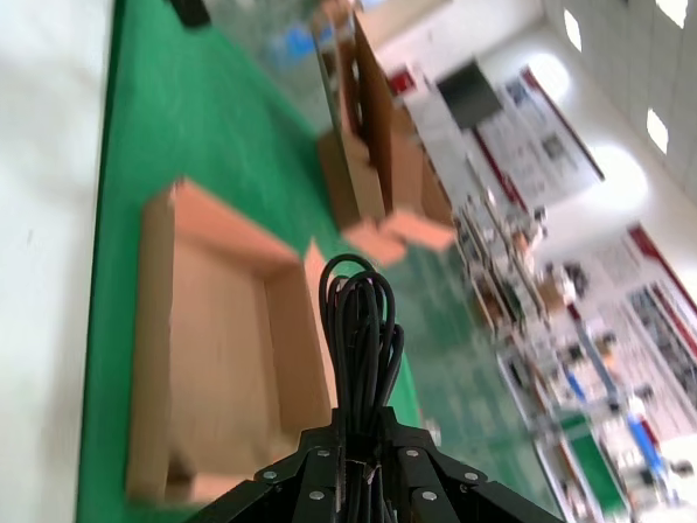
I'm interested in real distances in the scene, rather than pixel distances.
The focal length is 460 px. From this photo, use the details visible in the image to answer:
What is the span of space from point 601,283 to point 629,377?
937 mm

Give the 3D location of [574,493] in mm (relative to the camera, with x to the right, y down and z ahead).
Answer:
(1854, 1899, 3703)

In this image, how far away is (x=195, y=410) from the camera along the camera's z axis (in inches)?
15.42

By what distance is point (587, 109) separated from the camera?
5.026 metres

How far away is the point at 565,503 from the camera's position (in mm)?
3709

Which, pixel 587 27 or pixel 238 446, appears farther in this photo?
pixel 587 27

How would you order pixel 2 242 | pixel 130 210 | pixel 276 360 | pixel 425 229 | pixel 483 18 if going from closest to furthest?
1. pixel 2 242
2. pixel 130 210
3. pixel 276 360
4. pixel 425 229
5. pixel 483 18

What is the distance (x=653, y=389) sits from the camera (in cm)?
412.4

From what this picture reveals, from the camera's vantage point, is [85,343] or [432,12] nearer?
[85,343]

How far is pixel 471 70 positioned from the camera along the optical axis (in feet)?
17.299

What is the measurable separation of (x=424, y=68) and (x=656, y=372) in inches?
160.76

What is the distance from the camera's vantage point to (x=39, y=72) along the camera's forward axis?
0.381 meters

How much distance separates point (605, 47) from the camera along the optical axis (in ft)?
14.740

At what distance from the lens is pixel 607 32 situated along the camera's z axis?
4.337 metres

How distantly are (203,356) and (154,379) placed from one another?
10.7 cm

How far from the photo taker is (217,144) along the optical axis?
2.040 feet

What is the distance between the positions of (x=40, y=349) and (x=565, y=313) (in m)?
4.899

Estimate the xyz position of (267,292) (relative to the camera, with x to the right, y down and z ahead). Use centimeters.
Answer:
(-10.1, 3.9, 57.7)

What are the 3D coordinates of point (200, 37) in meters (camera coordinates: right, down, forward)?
(-0.227, -0.343, 0.696)

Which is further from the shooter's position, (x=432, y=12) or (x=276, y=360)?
(x=432, y=12)

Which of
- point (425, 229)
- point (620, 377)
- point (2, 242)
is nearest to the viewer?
point (2, 242)

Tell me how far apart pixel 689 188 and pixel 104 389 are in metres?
5.448

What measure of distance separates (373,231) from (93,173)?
607 mm
